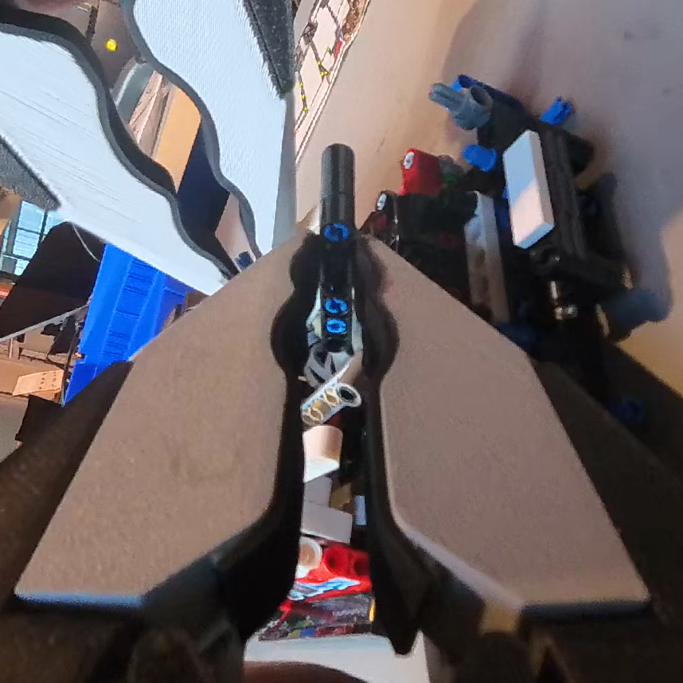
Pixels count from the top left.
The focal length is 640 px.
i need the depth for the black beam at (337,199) 134 millimeters
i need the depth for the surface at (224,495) 76 millimeters
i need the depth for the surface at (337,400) 151 millimeters
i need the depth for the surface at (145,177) 155 millimeters
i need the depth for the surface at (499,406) 88 millimeters
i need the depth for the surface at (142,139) 685 millimeters
